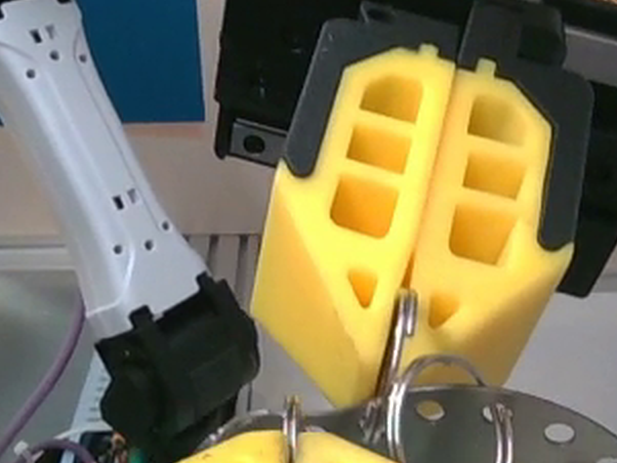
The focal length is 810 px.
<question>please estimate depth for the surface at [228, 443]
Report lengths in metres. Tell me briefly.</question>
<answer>0.088 m.</answer>
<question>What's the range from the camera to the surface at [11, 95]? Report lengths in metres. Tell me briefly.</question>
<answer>Roughly 0.436 m from the viewpoint.</answer>
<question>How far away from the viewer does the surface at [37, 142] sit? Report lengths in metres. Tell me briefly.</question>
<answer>It's roughly 0.441 m from the lens.</answer>
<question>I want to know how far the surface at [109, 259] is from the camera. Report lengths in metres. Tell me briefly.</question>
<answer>It's roughly 0.443 m from the lens.</answer>
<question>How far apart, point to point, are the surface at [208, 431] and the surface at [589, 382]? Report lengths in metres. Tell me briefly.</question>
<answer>0.305 m</answer>
